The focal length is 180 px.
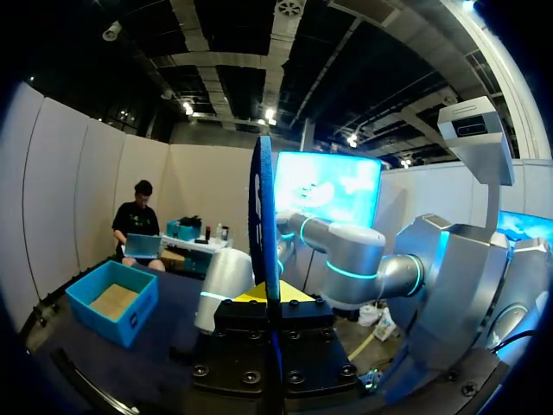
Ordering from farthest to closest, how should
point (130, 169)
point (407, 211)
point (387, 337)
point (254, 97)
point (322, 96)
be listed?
point (254, 97) → point (322, 96) → point (407, 211) → point (130, 169) → point (387, 337)

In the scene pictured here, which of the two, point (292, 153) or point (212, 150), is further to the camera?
point (212, 150)

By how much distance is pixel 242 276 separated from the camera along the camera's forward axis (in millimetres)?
349

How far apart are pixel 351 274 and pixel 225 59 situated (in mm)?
4383

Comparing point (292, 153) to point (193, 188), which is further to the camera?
point (193, 188)

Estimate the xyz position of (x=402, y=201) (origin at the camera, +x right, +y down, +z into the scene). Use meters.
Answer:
(1.980, -0.168, 2.349)

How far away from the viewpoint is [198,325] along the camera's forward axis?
27.8 cm

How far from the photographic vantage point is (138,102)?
131.15 inches

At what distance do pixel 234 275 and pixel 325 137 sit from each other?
588.9 cm

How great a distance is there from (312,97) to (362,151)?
2.644 meters

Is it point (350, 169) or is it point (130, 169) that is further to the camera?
point (130, 169)

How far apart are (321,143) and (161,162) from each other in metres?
4.918

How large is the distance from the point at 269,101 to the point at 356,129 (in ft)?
8.814

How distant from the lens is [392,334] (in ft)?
4.886

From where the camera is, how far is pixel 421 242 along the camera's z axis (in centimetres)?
40.3

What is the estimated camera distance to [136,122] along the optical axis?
11.551 ft

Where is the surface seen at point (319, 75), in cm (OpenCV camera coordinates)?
(99.2, -305.6, 318.5)

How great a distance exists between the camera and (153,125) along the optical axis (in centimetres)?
418.6

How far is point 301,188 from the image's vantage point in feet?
5.791

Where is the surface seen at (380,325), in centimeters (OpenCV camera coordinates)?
(123.8, 133.4, 157.3)

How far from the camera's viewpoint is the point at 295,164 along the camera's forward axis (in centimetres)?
178.8

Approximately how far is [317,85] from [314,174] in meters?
3.321

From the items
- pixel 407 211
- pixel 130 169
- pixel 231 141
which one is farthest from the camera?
pixel 231 141
